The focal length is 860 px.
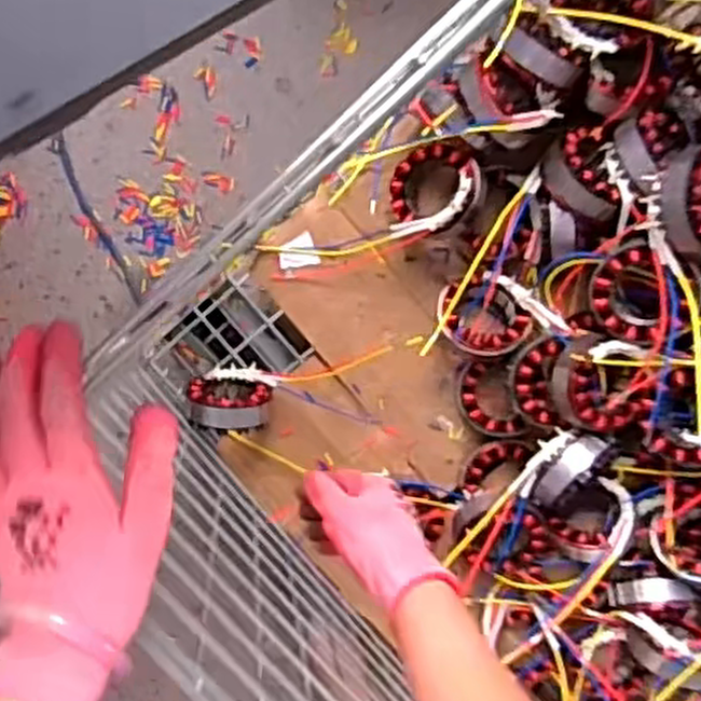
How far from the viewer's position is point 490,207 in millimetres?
867

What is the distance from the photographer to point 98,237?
987 millimetres

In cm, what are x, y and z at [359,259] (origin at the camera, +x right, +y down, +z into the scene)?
(0.5, -9.1, 89.0)

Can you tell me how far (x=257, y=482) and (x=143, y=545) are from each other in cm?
51.0

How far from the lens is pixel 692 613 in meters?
0.897

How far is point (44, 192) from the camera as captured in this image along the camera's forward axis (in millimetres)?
969

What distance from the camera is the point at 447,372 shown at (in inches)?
35.34

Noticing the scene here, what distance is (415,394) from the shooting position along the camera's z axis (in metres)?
0.895

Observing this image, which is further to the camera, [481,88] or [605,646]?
[605,646]

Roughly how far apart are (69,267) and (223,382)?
267 mm

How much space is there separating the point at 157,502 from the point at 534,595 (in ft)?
2.011

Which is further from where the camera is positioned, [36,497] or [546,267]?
[546,267]

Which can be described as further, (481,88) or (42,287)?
(42,287)

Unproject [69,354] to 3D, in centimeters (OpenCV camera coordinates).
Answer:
(-12.8, 0.2, 37.8)

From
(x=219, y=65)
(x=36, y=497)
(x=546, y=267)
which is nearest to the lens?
(x=36, y=497)

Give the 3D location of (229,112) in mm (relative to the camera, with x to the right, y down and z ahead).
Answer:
(-142, -270, 989)

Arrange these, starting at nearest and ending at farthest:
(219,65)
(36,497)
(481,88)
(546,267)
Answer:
(36,497) < (481,88) < (546,267) < (219,65)

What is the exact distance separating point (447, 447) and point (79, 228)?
19.13 inches

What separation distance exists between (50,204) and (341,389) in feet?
1.332

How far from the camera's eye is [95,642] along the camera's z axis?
1.216 feet

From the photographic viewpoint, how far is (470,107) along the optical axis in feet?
2.526

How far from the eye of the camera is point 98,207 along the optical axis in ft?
3.217

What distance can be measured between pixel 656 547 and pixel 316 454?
0.341 metres
